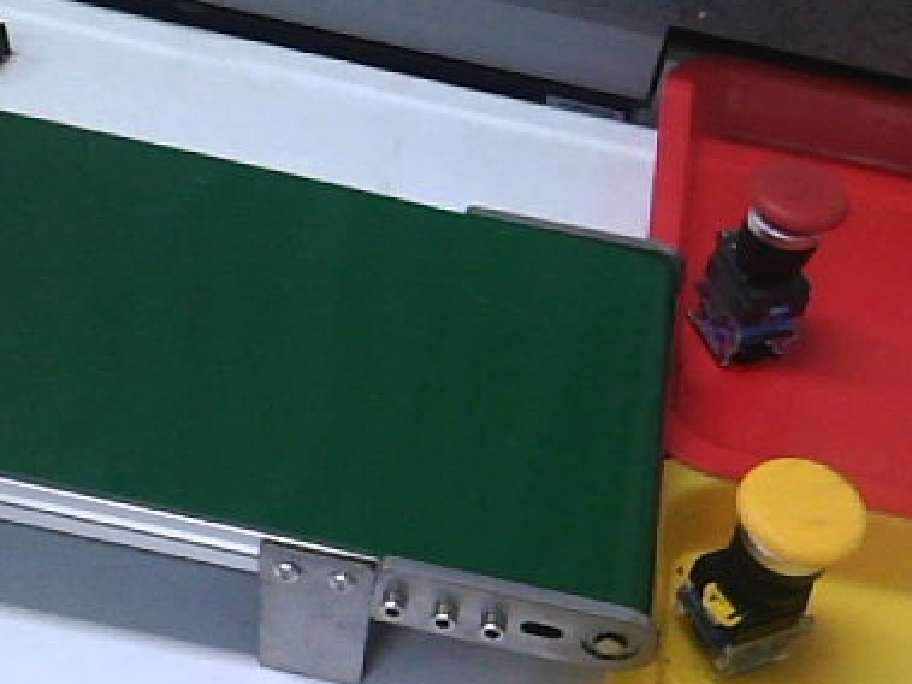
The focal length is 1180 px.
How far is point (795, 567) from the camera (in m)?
0.341
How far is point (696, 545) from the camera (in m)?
0.421
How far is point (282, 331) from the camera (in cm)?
37.4
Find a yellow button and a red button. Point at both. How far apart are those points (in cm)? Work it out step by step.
Yellow button: at (797, 509), depth ≈ 34.4 cm
Red button: at (797, 196), depth ≈ 42.9 cm
Offset in the image plane ≈ 11.5 cm
Depth offset = 42.9 - 34.4 = 8.5 cm
Distance = sqrt(offset in the image plane^2 + depth offset^2) = sqrt(11.5^2 + 8.5^2) = 14.3 cm
